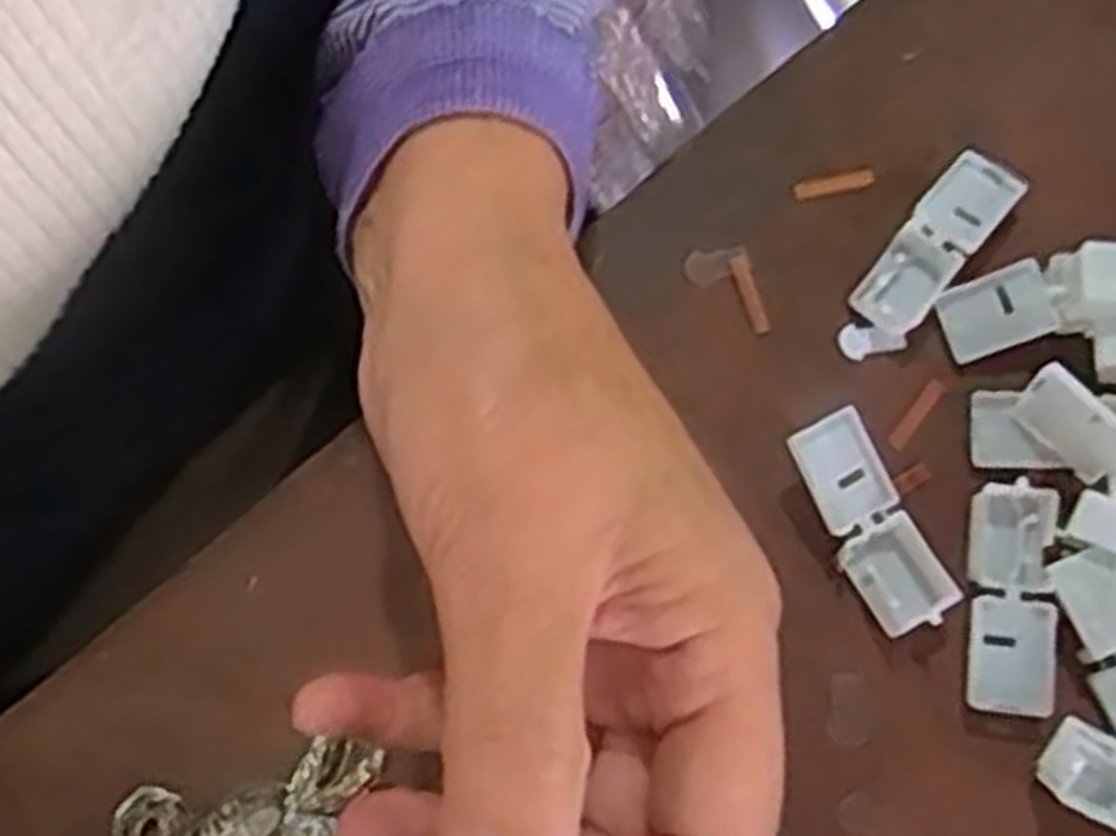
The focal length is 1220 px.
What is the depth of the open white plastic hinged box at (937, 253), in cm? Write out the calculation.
Edge pixels: (999, 163), (869, 324)
True span ≈ 5.6 cm
Apparent span = √((999 - 869)² + (324 - 163)²) = 207 px
Depth = focal length · true span / apparent span = 1220 · 5.6 / 207 = 33.0 cm
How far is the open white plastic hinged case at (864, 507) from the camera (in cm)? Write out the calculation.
Edge pixels: (817, 421), (935, 625)
True span ≈ 5.9 cm
Apparent span = √((935 - 817)² + (625 - 421)²) = 236 px
Depth = focal length · true span / apparent span = 1220 · 5.9 / 236 = 30.5 cm
